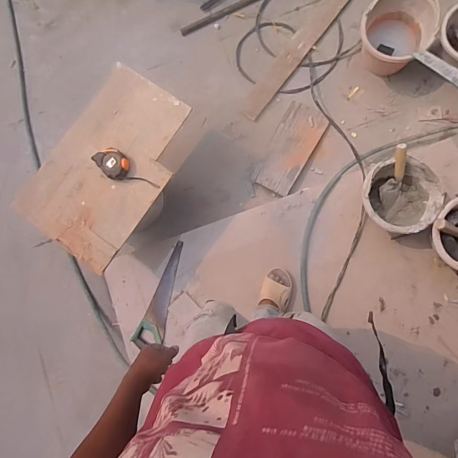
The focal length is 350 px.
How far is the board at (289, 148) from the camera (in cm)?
144.5
